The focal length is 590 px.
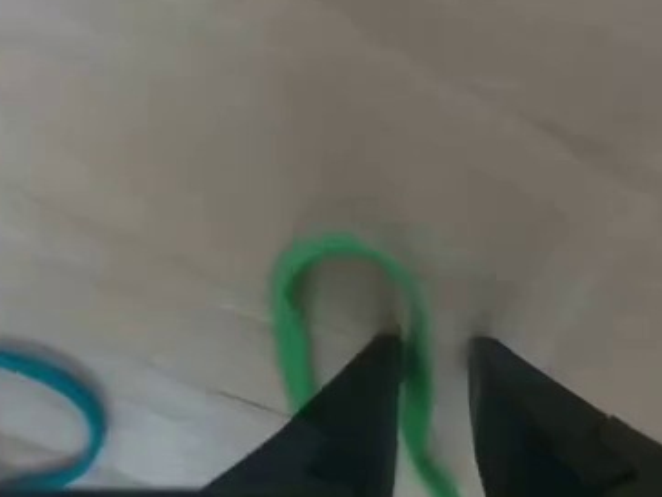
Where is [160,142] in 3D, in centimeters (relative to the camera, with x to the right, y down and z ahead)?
(-2.3, -1.5, 8.4)

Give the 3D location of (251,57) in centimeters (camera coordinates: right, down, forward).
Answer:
(-1.0, -2.5, 7.9)

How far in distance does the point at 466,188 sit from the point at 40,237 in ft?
0.206

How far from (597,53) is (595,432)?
50 mm

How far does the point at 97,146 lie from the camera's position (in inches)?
3.32

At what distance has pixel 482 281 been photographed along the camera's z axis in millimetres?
93

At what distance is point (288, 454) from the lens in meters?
0.060

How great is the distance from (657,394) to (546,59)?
0.065 metres

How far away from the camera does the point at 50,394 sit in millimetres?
101

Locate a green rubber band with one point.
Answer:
[342,324]

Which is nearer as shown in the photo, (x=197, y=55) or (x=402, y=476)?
(x=197, y=55)

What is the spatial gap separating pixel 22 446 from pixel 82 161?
0.054 metres

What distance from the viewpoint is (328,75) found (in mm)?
80

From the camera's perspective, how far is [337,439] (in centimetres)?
6.3

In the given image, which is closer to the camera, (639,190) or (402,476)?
(639,190)

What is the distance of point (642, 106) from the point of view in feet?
0.268

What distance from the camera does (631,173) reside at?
0.281 ft
